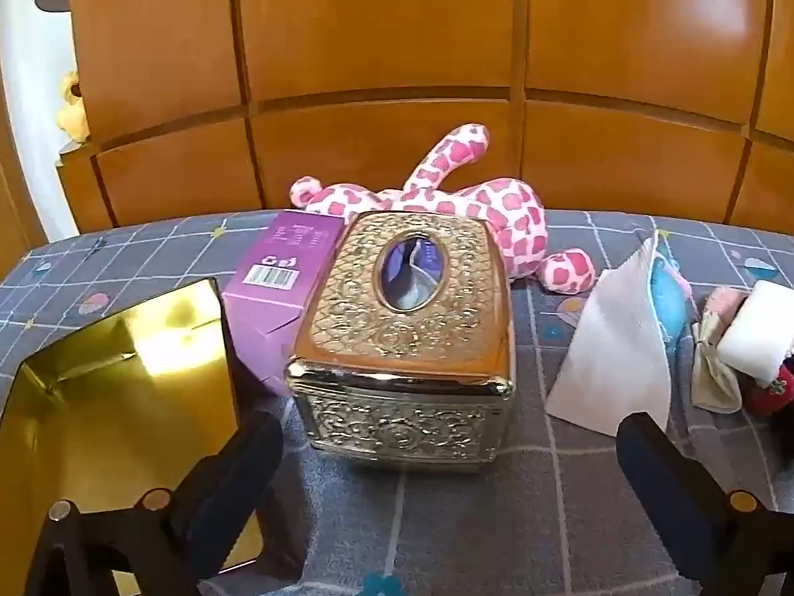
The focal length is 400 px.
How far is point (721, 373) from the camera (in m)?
0.26
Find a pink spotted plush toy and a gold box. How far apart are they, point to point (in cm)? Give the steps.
Pink spotted plush toy: at (511, 209), depth ≈ 31.4 cm
Gold box: at (395, 386), depth ≈ 18.4 cm
Difference in the image plane ≈ 13.5 cm
Depth difference = 31.4 - 18.4 = 13.0 cm
Distance = √(difference in the image plane² + depth difference²) = √(13.5² + 13.0²) = 18.7 cm
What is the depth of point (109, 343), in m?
0.30
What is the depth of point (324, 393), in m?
0.19
